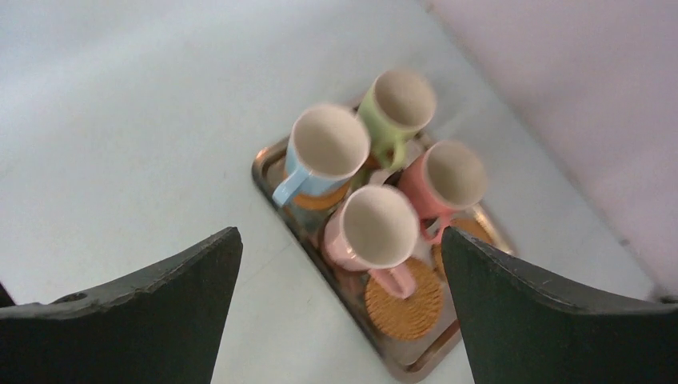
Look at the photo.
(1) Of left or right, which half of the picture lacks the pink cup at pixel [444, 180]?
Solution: Left
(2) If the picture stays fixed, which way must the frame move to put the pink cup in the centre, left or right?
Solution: Right
